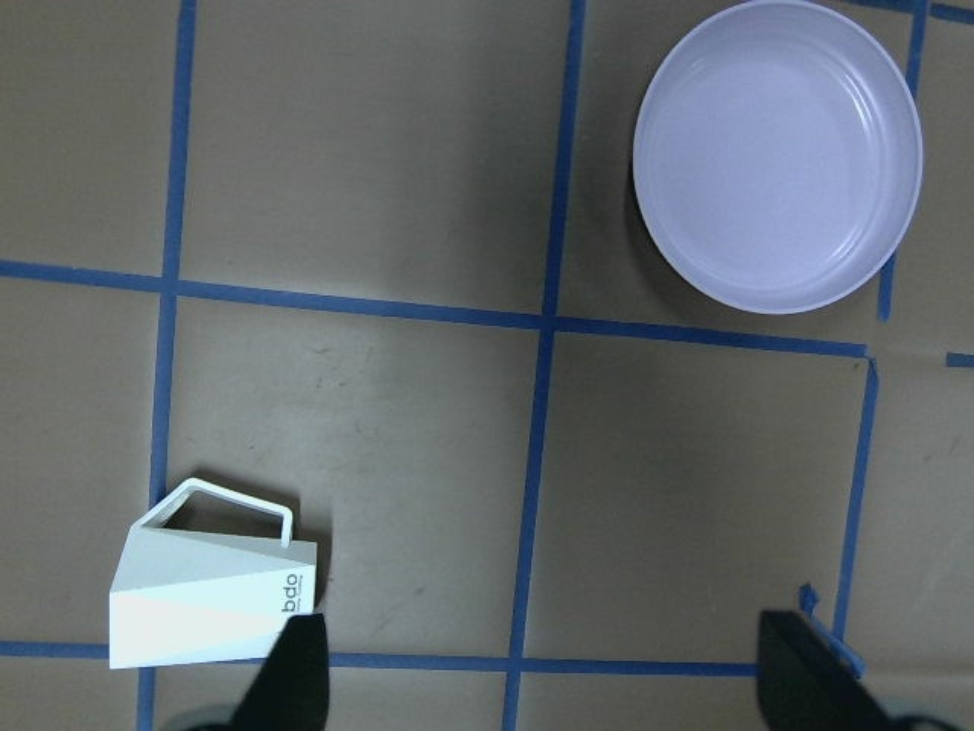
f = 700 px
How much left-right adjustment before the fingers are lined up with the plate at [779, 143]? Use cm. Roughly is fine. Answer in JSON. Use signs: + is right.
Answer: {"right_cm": 18}
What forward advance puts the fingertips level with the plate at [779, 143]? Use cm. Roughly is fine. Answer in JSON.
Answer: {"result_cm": 34}
